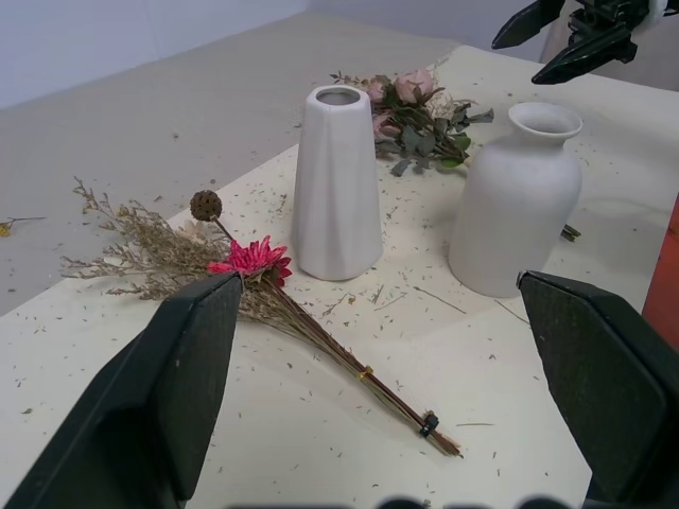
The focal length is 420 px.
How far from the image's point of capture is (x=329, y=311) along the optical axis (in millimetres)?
322

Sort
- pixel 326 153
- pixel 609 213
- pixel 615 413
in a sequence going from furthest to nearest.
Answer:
pixel 609 213
pixel 326 153
pixel 615 413

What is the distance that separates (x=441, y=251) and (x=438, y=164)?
0.478ft

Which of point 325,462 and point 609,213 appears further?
point 609,213

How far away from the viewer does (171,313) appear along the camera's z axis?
74mm

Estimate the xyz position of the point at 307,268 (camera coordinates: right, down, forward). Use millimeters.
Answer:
(-27, 9, 337)

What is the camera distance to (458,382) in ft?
0.919

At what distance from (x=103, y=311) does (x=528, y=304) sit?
0.320 meters

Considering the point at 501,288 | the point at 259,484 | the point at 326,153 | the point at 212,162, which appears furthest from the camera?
the point at 212,162

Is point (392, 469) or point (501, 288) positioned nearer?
point (392, 469)

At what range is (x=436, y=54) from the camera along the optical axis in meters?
0.744

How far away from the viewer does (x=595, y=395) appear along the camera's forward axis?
7.4cm

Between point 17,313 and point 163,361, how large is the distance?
0.339 m

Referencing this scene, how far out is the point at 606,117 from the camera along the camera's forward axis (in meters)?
0.568

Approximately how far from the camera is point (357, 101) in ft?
0.884

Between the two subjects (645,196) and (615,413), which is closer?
(615,413)

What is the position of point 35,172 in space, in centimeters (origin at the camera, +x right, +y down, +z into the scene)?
(-34.2, -9.6, 45.8)

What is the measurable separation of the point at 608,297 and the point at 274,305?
0.237 metres

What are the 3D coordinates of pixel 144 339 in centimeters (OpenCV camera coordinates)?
(-3.2, 1.3, 6.8)

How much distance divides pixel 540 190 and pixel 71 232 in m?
0.398

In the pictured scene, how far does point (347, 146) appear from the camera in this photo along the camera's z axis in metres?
0.269

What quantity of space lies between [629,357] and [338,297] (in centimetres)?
27.1

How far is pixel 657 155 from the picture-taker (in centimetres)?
49.7
